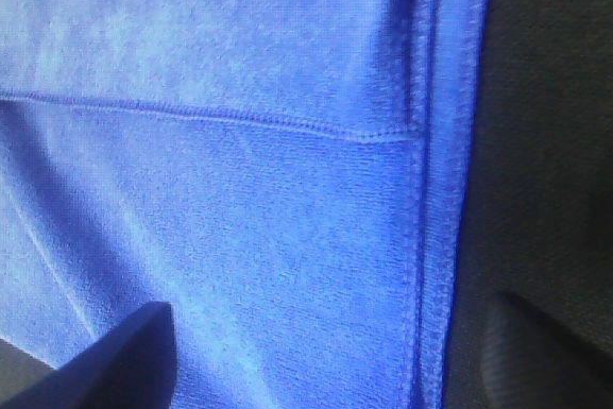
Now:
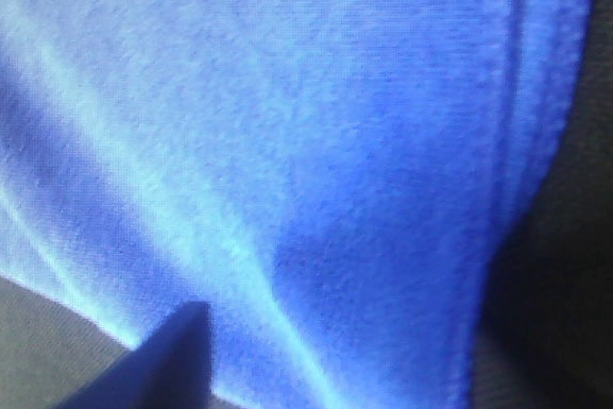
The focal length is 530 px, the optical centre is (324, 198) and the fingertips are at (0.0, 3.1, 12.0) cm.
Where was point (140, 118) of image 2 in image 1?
[193, 268]
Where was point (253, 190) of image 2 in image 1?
[266, 325]
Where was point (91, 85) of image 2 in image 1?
[159, 243]
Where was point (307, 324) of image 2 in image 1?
out of view
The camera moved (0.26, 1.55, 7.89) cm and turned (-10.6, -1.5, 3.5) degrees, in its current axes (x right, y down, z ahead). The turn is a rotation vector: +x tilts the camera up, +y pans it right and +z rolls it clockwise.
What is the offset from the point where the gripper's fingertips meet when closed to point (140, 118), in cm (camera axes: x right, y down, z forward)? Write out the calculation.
In image 1: (193, 268)
Lens distortion: small
Corrected for the turn = (193, 268) rotated by (10.6, 1.5, -3.5) degrees = (210, 177)
Disparity in x = 210 − 140 = 70 px
Pixels from centre = 210 − 324 = -114 px
Depth = (focal length × move right − pixels from centre × move ahead) ÷ disparity = (530 × 0.26 − (-114) × 7.89) ÷ 70 = (137.8 − (-899.46)) ÷ 70 = 1037.26 ÷ 70 = 14.8 cm
Right of the camera = (x − centre x) × depth ÷ focal length = (140 − 324) × 14.8 ÷ 530 = -5.1 cm
Down from the camera = (y − centre y) × depth ÷ focal length = (118 − 198) × 14.8 ÷ 530 = -2.2 cm
From the fingertips = (right, down, depth) − fingertips = (-5.1, -2.2, 14.8) − (0.0, 3.1, 12.0) = (-5.1, -5.3, 2.8) cm
Is that point where the fingertips would close? no
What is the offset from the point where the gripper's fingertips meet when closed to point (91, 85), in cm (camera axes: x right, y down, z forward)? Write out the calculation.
In image 1: (159, 243)
Lens distortion: small
Corrected for the turn = (159, 243) rotated by (10.6, 1.5, -3.5) degrees = (174, 154)
Disparity in x = 174 − 91 = 83 px
Pixels from centre = 174 − 324 = -150 px
Depth = (focal length × move right − pixels from centre × move ahead) ÷ disparity = (530 × 0.26 − (-150) × 7.89) ÷ 83 = (137.8 − (-1183.5)) ÷ 83 = 1321.3 ÷ 83 = 15.9 cm
Right of the camera = (x − centre x) × depth ÷ focal length = (91 − 324) × 15.9 ÷ 530 = -7.0 cm
Down from the camera = (y − centre y) × depth ÷ focal length = (85 − 198) × 15.9 ÷ 530 = -3.4 cm
From the fingertips = (right, down, depth) − fingertips = (-7.0, -3.4, 15.9) − (0.0, 3.1, 12.0) = (-7.0, -6.5, 3.9) cm
Is that point where the fingertips would close? no
